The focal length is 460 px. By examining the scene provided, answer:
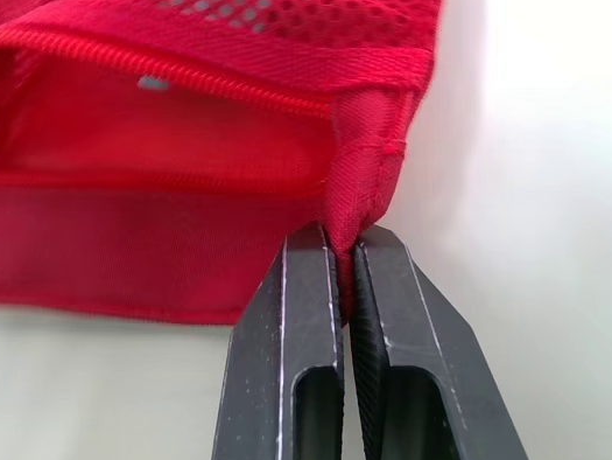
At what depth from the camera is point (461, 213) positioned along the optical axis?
0.107m

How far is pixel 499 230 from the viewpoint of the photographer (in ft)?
0.343

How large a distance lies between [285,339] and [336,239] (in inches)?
0.92

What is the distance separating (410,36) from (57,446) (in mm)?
120

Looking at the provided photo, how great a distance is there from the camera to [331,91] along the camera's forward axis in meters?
0.095

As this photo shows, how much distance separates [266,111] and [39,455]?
0.095m

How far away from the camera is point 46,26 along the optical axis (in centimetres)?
8.9

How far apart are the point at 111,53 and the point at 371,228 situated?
0.210ft

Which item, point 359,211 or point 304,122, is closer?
point 359,211

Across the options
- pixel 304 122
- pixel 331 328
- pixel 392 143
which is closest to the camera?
pixel 331 328

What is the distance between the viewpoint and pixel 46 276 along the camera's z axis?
0.335 ft

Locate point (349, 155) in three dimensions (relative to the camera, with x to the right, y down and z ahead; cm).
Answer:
(0.8, -1.5, 8.8)

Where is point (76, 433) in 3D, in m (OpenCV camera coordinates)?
(-0.051, 0.045, 0.098)

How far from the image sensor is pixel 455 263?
4.08 inches

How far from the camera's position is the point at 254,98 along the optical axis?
96 millimetres

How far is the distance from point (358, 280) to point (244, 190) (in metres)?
0.044

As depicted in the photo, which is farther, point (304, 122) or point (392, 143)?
point (304, 122)

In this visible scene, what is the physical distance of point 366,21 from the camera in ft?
0.325

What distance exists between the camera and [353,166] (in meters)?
0.086

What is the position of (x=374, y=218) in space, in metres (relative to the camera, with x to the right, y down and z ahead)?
(0.013, -0.002, 0.085)

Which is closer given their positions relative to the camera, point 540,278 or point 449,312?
point 449,312

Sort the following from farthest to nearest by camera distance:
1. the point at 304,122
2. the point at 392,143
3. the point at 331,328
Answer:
the point at 304,122, the point at 392,143, the point at 331,328
